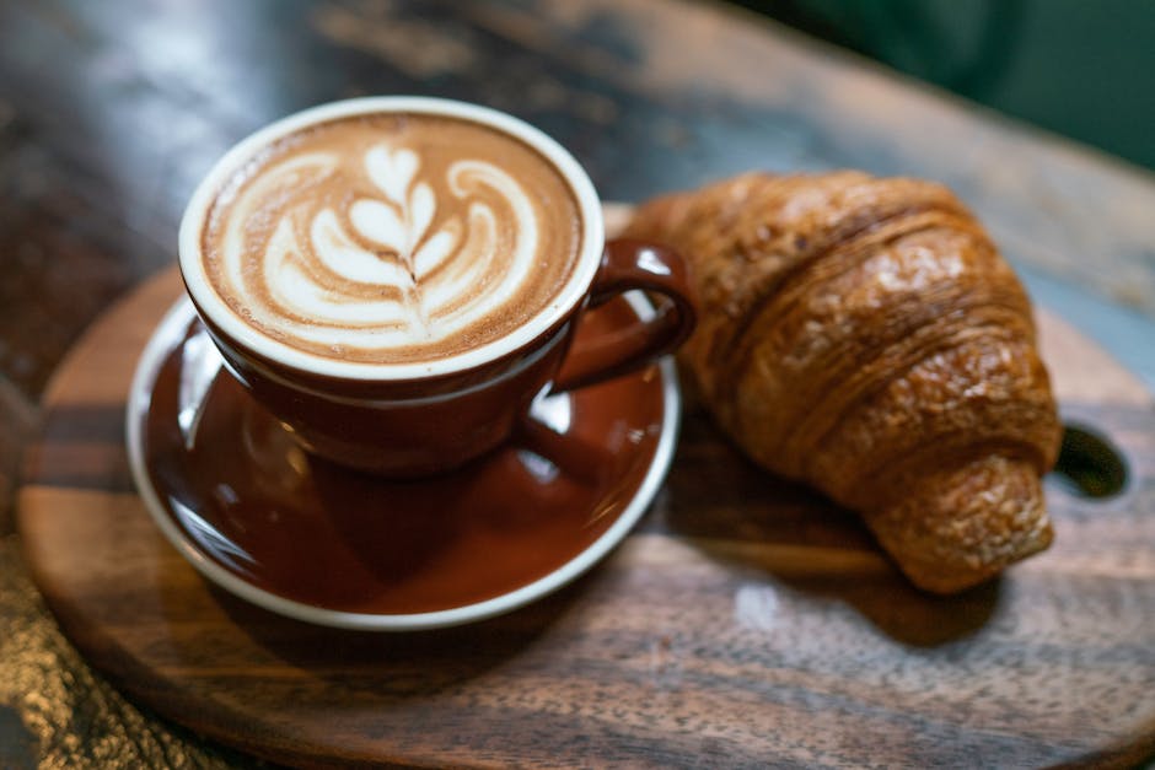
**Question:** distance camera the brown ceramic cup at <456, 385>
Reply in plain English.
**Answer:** The z-distance from the camera to the brown ceramic cup at <456, 385> is 33.1 centimeters.

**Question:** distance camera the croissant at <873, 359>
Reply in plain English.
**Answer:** The z-distance from the camera to the croissant at <873, 359> is 37.3 centimeters.

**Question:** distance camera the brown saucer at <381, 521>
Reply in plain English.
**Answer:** The z-distance from the camera to the brown saucer at <381, 521> is 36.5 centimeters.

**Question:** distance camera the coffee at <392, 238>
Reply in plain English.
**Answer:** The z-distance from the camera to the coffee at <392, 238> is 36.0 centimeters.

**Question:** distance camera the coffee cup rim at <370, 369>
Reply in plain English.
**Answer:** The z-distance from the camera to the coffee cup rim at <370, 369> is 32.3 centimeters.

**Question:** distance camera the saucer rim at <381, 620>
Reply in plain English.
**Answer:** The z-distance from the camera to the saucer rim at <381, 620> is 34.1 centimeters.

